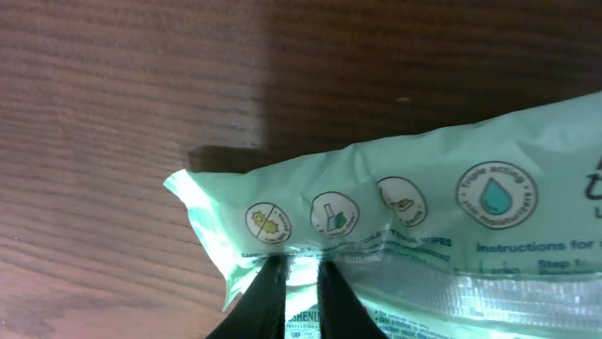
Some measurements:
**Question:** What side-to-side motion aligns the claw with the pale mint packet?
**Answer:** Right 39mm.

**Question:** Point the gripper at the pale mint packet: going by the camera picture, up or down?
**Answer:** Up.

